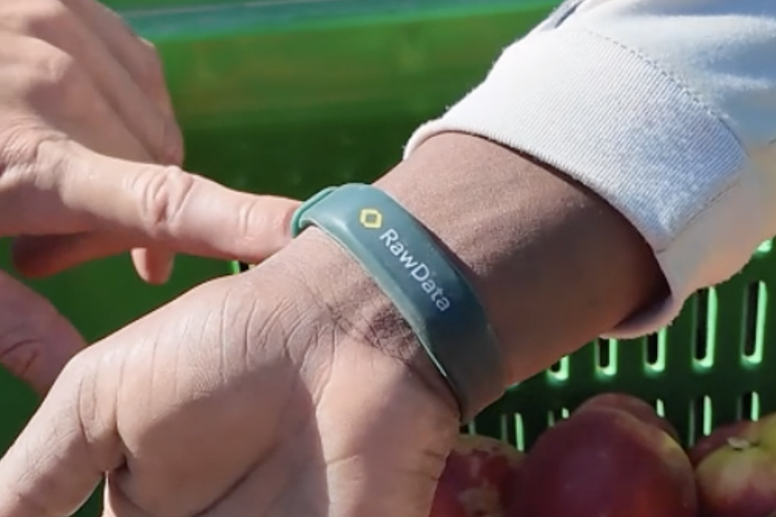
Tell me how far into the scene the wristband near (415, 285) sits, measured from the camera. [inches] A rough figure will do. Tell me briefly. Answer: 23 in, roughly.
What's the distance to pixel (700, 62) from the camera position in inches? A rough figure will do. Tell me briefly. Answer: Maybe 24 in.
camera to pixel (622, 71) distance pls
[inches] A rough figure will do. Tell me briefly. Answer: Somewhere near 24 in.
Guess how far pixel (759, 177) is from the lens. [inches] A rough figure will do. Tell me briefly. Answer: Approximately 24 in.
Pixel (17, 506) is how far from the camera in inches? A rough figure will do. Tell me briefly. Answer: I'd say 22 in.
